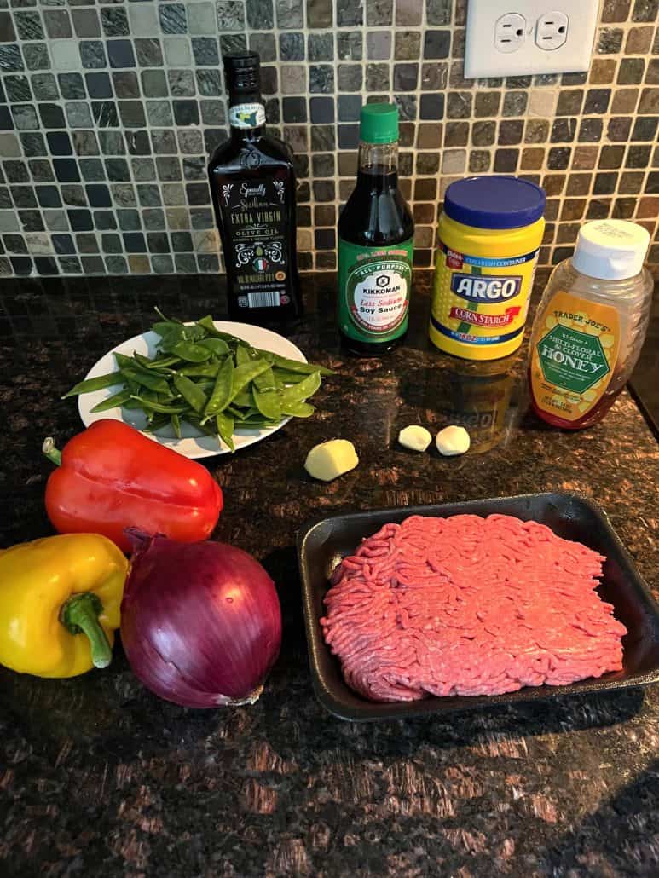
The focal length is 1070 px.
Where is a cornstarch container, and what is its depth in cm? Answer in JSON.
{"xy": [486, 266], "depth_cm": 83.9}
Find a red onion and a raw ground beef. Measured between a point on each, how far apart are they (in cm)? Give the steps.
Red onion: at (199, 620), depth ≈ 64.3 cm
Raw ground beef: at (468, 610), depth ≈ 67.7 cm
Difference in the image plane ≈ 16.7 cm
Depth difference = 67.7 − 64.3 = 3.4 cm
Straight-line distance = √(difference in the image plane² + depth difference²) = √(16.7² + 3.4²) = 17.0 cm
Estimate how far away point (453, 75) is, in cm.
90.1
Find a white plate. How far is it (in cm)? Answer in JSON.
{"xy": [189, 433], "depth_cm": 82.3}
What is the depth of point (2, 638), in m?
0.660
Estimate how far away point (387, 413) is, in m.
0.873
